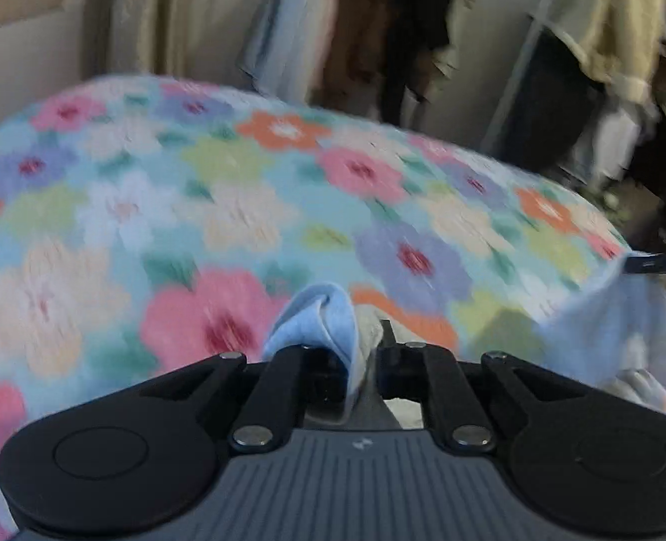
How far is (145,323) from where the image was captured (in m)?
0.289

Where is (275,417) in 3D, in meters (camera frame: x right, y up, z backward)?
(-0.012, -0.030, -0.072)

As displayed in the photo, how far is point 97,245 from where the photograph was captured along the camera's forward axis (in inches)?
13.29

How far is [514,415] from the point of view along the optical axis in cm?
7.0

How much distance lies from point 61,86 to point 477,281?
110.8 cm

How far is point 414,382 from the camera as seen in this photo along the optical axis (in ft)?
0.341

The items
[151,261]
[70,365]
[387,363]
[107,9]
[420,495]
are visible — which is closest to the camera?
[420,495]

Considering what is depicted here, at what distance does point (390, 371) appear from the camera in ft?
0.353

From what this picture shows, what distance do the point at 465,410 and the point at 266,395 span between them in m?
0.044

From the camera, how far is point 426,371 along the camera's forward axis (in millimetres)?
94

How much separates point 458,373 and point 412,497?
0.149ft

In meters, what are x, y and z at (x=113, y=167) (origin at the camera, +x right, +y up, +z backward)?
(-0.319, 0.145, -0.457)

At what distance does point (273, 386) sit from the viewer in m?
0.085

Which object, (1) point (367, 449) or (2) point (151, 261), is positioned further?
(2) point (151, 261)

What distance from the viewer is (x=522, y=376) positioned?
87 millimetres

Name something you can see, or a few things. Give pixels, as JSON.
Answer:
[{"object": "rack", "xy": [526, 57]}, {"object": "flowered blanket", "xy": [196, 192]}]

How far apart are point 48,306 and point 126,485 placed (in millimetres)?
312

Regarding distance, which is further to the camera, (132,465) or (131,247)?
(131,247)
